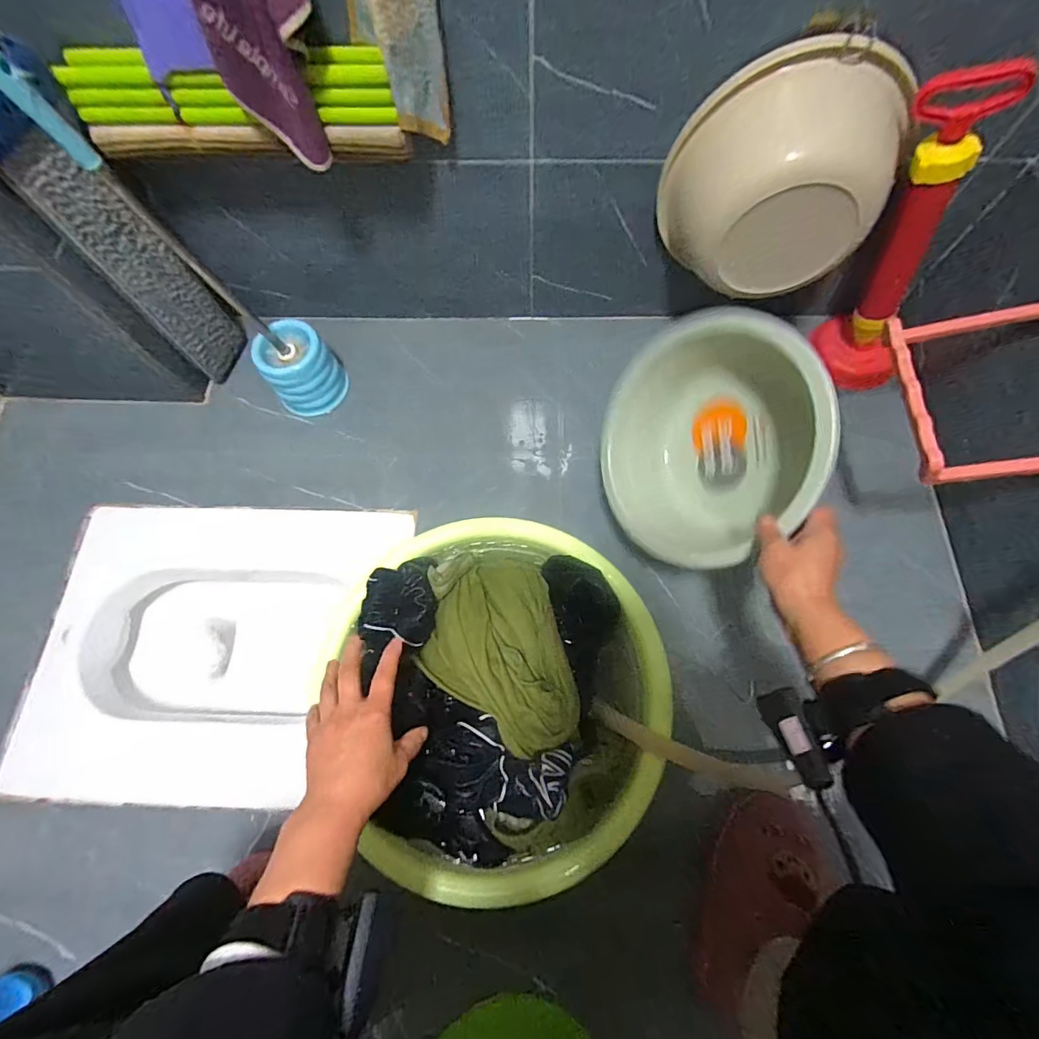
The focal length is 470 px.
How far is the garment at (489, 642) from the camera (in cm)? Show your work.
Edges: (513, 555), (513, 756)
Actual size ≈ 22.5 cm
Size in the image = 756 - 555 = 201 px
Distance from the camera = focal length × actual size / size in the image = 470 × 22.5 / 201 = 52.6 cm
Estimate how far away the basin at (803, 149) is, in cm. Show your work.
Edges: (791, 41), (789, 294)
Actual size ≈ 31.8 cm
Size in the image = √((791 - 789)² + (294 - 41)²) = 253 px
Distance from the camera = focal length × actual size / size in the image = 470 × 31.8 / 253 = 59.1 cm
